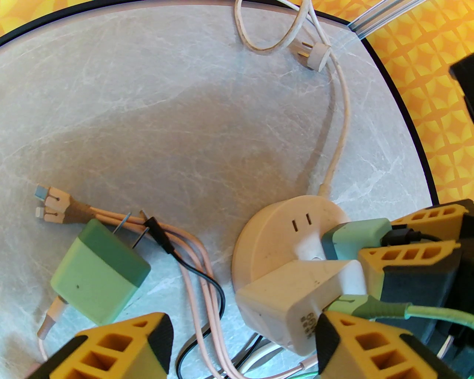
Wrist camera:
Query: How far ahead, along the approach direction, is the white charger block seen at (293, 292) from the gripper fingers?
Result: 1.0 centimeters
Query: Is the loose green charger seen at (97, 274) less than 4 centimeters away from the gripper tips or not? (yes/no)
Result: no
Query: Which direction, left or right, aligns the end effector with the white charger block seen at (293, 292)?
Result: right
